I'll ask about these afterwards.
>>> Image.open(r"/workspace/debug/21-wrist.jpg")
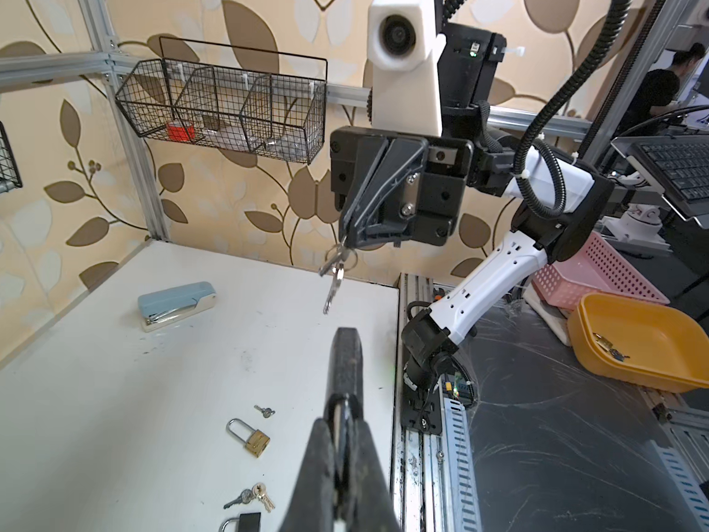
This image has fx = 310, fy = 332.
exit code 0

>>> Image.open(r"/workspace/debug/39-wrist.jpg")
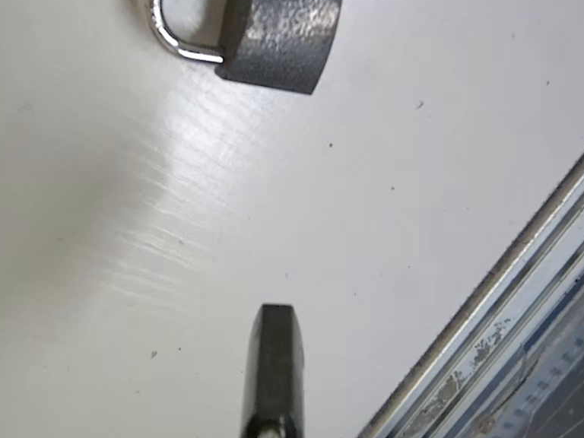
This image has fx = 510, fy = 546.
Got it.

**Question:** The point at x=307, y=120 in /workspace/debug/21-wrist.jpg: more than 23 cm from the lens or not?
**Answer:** yes

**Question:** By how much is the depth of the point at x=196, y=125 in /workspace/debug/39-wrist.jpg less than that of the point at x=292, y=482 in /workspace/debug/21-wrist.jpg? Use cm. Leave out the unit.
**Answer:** 31.0

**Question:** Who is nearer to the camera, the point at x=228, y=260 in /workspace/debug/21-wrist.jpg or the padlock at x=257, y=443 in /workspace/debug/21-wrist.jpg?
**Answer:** padlock at x=257, y=443 in /workspace/debug/21-wrist.jpg

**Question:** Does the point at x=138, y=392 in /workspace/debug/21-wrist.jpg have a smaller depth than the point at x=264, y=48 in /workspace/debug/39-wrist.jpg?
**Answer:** no

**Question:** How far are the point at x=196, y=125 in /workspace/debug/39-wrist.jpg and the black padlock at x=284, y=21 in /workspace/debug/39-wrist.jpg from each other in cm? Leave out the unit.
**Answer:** 3.7

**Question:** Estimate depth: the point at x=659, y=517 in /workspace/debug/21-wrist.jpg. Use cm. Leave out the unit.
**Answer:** 48.1

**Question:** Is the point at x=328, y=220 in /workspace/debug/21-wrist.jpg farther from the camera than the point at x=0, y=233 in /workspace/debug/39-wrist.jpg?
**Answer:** yes

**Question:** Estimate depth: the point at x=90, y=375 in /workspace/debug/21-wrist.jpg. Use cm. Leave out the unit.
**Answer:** 53.6

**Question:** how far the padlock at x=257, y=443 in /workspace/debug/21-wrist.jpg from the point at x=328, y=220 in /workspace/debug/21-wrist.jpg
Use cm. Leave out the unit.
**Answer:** 51.0

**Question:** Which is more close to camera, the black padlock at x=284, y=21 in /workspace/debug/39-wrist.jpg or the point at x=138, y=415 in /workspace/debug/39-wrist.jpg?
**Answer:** black padlock at x=284, y=21 in /workspace/debug/39-wrist.jpg

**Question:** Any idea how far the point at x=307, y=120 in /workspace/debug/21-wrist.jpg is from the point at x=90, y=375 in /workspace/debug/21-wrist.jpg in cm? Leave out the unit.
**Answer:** 57.3

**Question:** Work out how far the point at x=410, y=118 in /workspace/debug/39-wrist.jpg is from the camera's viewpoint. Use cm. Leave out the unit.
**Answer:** 17.8

